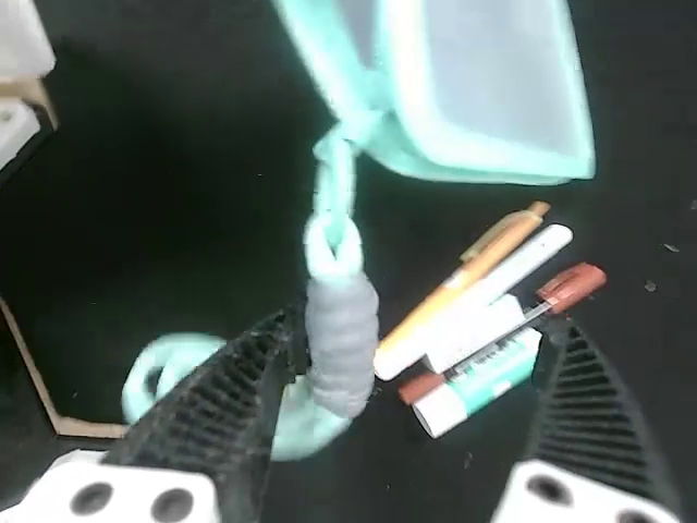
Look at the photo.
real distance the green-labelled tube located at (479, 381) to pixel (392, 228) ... 3.7 inches.
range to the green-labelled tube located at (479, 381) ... 10.4 inches.
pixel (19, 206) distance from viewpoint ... 8.7 inches.
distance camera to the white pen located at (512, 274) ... 10.8 inches.
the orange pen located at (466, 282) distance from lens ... 10.6 inches.
